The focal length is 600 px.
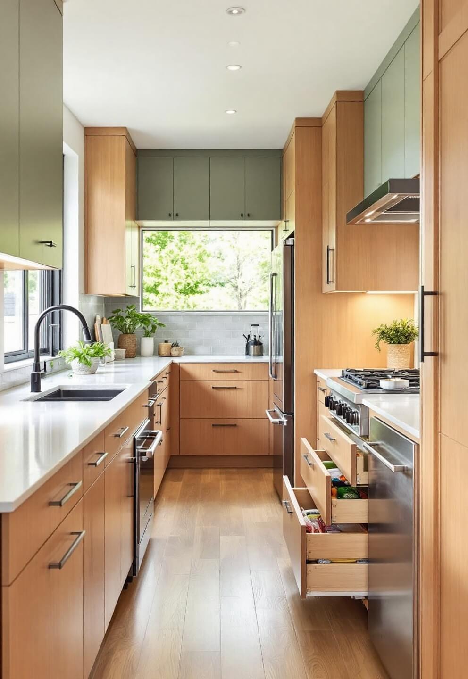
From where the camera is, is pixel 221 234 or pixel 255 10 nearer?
pixel 255 10

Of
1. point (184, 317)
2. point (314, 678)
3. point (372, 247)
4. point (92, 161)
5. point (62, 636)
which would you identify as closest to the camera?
point (62, 636)

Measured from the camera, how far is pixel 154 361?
4.75 meters

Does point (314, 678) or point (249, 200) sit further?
point (249, 200)

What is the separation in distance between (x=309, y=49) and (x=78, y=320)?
233 cm

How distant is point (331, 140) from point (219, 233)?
1.91 metres

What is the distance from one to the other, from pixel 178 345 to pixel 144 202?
4.31 feet

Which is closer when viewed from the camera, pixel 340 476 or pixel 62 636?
pixel 62 636

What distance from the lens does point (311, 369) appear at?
4.20 m

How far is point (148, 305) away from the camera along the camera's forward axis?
557 cm

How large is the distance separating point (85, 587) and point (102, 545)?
0.86 ft

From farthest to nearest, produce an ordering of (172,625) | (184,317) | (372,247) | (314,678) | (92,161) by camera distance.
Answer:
1. (184,317)
2. (92,161)
3. (372,247)
4. (172,625)
5. (314,678)

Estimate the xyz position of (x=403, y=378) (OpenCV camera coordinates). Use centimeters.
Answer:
(88, 21, 310)

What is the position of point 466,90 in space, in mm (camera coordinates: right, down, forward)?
(579, -621, 1484)

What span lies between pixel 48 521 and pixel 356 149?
310cm

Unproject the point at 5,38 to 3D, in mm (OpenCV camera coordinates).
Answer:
(-750, -988, 1956)

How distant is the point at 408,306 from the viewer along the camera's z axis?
13.9ft

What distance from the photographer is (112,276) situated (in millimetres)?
4562

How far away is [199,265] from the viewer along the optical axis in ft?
18.4

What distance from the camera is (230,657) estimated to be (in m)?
2.20

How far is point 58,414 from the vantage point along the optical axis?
2150 mm

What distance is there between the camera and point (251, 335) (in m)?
5.56

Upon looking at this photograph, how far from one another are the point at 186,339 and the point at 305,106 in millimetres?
2405
